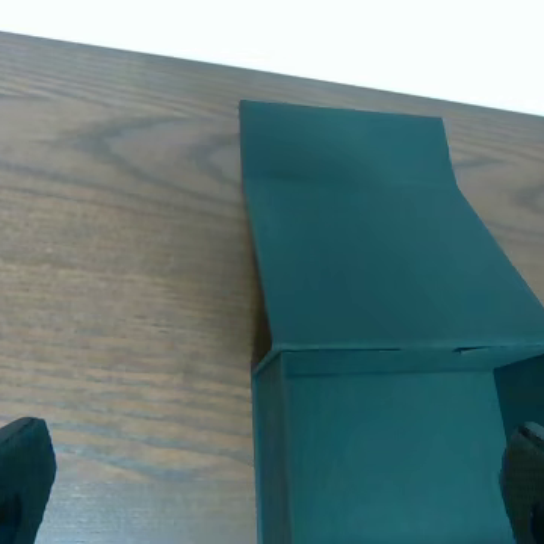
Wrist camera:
How far does the lid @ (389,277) lie from the point of view of this shot in cm? Answer in JSON. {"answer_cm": 34.4}
hmm, the lid... left of my hand or right? Answer in JSON. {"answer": "right"}
